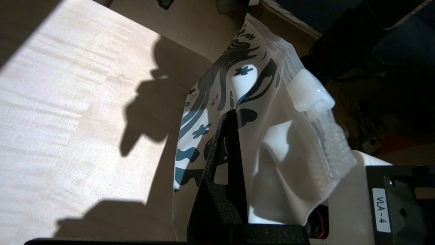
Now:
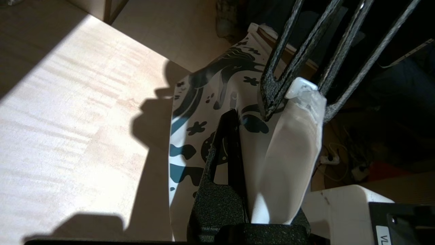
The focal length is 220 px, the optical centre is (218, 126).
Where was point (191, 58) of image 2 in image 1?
[192, 37]
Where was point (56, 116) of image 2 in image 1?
[47, 95]
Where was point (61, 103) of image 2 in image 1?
[50, 81]
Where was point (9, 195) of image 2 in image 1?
[6, 170]
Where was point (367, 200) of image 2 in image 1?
[364, 164]
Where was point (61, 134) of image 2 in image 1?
[52, 112]
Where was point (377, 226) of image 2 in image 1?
[373, 189]
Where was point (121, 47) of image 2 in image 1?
[107, 22]
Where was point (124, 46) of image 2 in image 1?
[110, 21]
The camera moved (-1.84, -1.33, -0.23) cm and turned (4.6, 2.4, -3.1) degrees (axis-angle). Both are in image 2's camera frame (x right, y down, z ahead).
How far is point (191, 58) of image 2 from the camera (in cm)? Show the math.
Same point in image 1: (192, 37)
Lens distortion: small
Corrected for the turn = (192, 37) rotated by (-4.6, -2.4, 3.1) degrees = (188, 55)
Disparity in x = 188 - 191 = -3 px, too small to triangulate
Depth by eye ≈ 130.6 cm
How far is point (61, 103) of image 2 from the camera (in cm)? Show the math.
Same point in image 1: (50, 81)
Lens distortion: small
Corrected for the turn = (50, 81) rotated by (-4.6, -2.4, 3.1) degrees = (40, 89)
Disparity in x = 40 - 61 = -21 px
Pixels from centre = 40 - 218 = -178 px
Depth = (focal length · move right - pixels from centre · move ahead) / disparity = (220 · (-1.84) - (-178) · (-0.23)) / (-21) = (-404.8 - 40.94) / (-21) = -445.74 / (-21) = 21.2 cm
